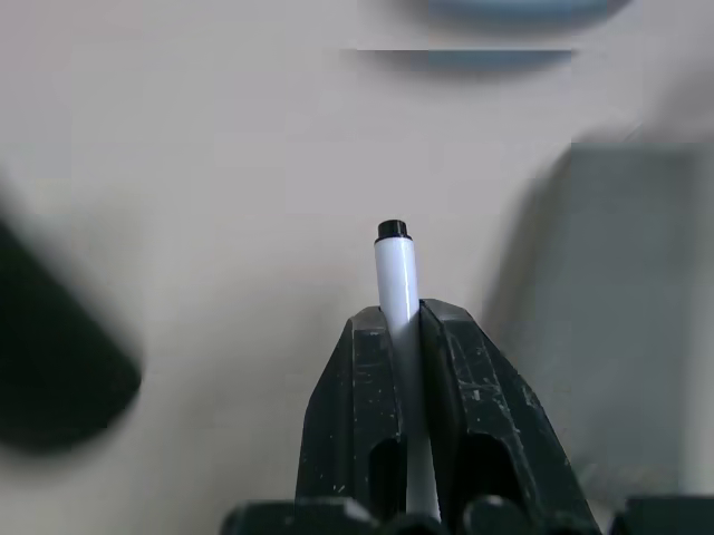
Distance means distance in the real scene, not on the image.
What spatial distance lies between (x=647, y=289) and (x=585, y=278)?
0.024 meters

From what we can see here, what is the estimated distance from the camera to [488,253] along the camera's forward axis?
18.7 cm

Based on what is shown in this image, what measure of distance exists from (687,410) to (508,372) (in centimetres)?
11.9

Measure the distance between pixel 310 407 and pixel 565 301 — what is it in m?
0.132

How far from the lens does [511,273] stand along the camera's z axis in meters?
0.178

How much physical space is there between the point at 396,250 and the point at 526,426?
4.5 centimetres

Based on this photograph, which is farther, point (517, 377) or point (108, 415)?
point (108, 415)

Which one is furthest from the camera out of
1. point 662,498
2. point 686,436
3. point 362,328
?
point 686,436

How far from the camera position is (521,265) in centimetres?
17.9

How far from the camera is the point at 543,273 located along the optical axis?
175mm

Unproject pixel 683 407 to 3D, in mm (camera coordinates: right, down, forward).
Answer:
(109, 46, 146)

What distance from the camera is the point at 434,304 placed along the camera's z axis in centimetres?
9.0

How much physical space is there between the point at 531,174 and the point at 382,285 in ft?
0.489

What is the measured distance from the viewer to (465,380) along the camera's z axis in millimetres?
66

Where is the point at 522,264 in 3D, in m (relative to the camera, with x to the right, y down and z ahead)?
(0.067, -0.002, 0.179)

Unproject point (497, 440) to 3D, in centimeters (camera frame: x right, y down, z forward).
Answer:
(1.9, 2.3, 5.9)

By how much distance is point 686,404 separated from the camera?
0.480 ft

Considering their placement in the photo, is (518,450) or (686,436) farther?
(686,436)

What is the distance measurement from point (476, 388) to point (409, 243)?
0.133 ft

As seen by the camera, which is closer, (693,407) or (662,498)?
(662,498)

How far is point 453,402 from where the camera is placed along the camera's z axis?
6.4 centimetres

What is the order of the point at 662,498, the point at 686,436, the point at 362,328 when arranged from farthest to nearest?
the point at 686,436
the point at 362,328
the point at 662,498

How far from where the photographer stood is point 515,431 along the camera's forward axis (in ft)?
0.198
